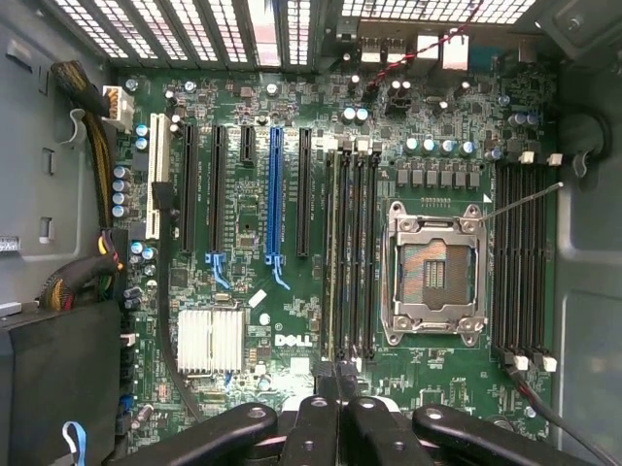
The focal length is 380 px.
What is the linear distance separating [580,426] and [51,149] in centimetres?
37.5

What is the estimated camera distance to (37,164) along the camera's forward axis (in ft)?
0.667

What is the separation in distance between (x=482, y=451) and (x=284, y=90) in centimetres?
25.2

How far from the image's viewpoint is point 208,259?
0.847 feet

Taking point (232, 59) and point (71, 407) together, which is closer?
point (71, 407)

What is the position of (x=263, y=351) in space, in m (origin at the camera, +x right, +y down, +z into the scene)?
(-0.033, 0.081, 0.272)

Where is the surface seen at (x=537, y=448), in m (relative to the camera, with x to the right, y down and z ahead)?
(0.051, 0.047, 0.084)

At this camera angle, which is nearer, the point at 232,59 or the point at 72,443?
the point at 72,443

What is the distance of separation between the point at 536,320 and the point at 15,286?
32.5 cm

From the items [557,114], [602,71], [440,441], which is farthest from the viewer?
[557,114]

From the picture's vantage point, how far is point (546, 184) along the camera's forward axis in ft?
0.912

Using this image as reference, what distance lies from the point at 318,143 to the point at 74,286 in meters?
0.178

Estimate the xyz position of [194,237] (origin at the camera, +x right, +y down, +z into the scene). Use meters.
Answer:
(-0.082, 0.000, 0.272)

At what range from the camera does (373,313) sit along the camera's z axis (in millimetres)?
273

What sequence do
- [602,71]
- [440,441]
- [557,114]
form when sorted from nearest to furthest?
[440,441] → [602,71] → [557,114]

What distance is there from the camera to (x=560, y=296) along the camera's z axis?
10.83 inches

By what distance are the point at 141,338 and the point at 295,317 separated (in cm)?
11.1

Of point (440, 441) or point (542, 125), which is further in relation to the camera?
point (542, 125)

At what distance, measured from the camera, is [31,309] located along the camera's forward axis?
0.197m

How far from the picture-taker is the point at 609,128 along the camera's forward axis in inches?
9.40

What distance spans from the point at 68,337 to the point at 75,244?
0.233 ft

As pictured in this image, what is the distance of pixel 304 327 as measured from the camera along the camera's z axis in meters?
0.273

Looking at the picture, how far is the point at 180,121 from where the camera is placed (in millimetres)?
264
